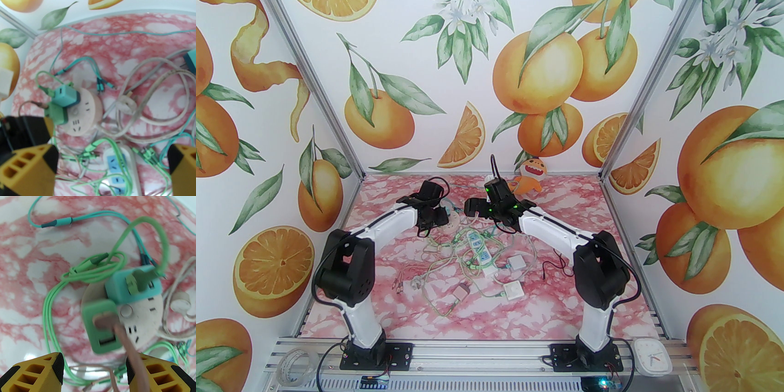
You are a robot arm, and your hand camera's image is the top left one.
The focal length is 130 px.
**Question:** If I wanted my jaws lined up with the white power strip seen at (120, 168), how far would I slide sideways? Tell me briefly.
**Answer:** Close to 10 millimetres to the right.

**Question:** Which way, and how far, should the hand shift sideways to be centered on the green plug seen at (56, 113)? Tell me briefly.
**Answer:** Maybe 109 millimetres to the left.

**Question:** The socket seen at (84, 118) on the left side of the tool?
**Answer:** Yes

